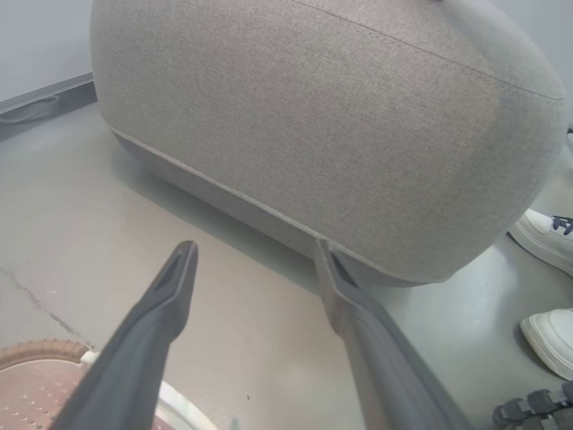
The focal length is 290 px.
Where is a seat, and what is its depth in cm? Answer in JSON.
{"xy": [326, 119], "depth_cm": 27.0}
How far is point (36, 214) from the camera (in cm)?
43.7
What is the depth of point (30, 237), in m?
0.408
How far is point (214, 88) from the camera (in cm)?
30.9
